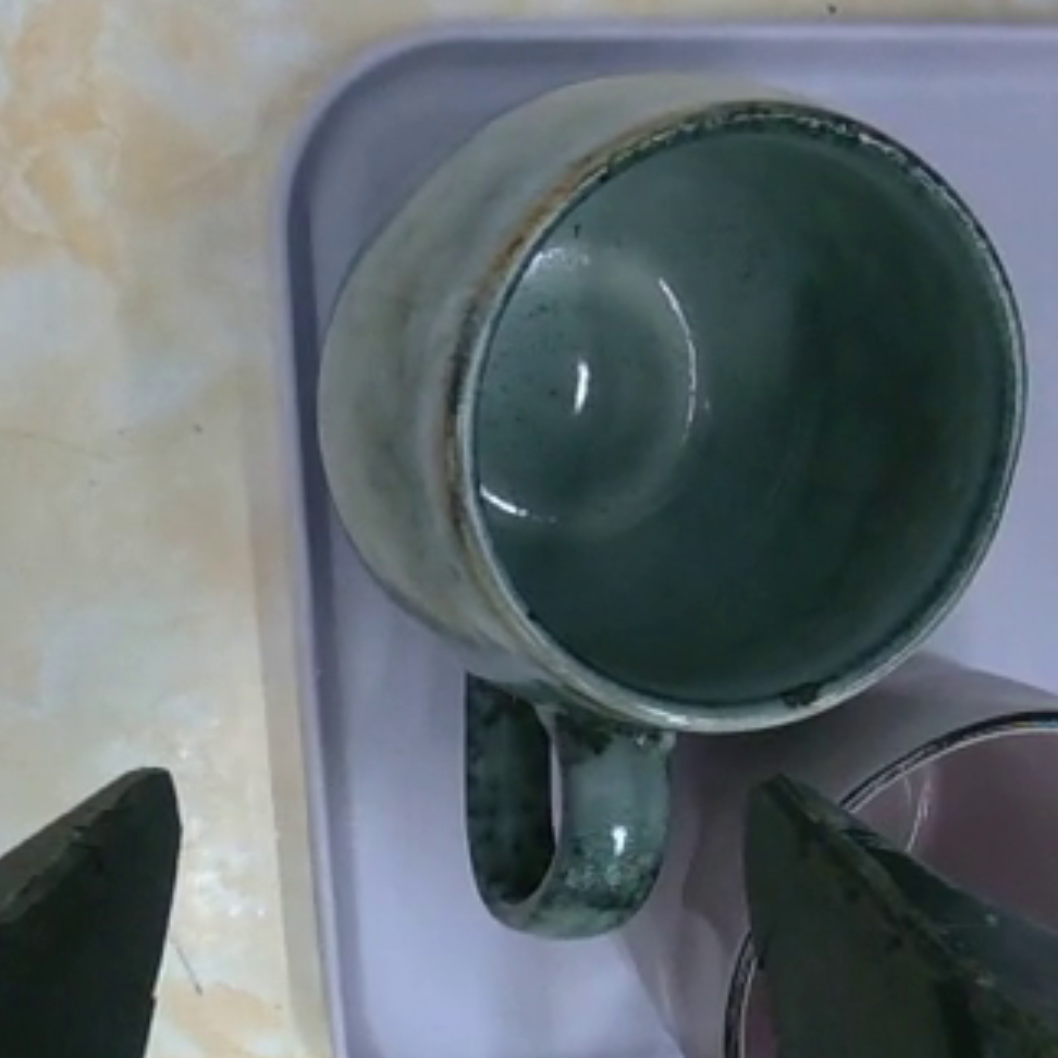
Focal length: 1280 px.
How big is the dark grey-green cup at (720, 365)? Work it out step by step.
Real span ~ 8.5 cm
Endpoints: (439, 630), (930, 169)
Span in pixels = sqrt((930 - 439)**2 + (630 - 169)**2) = 673 px
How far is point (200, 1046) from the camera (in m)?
0.262
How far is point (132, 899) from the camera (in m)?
0.128
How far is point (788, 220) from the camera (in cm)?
18.7
